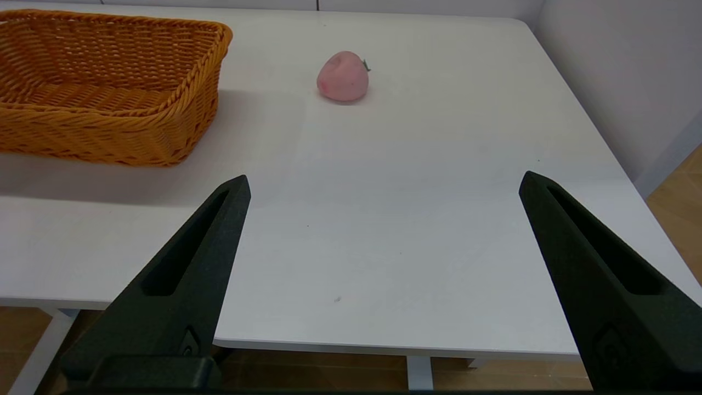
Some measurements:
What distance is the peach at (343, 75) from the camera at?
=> The camera is separated from the peach at (343, 75) by 15.5 in.
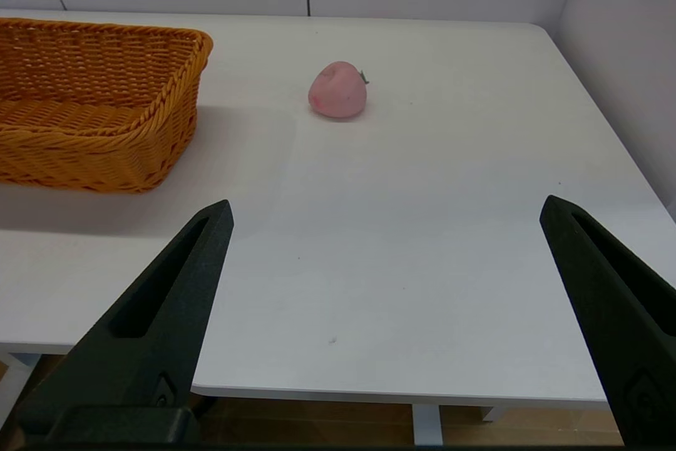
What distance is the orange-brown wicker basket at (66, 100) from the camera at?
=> The camera is separated from the orange-brown wicker basket at (66, 100) by 16.9 in.
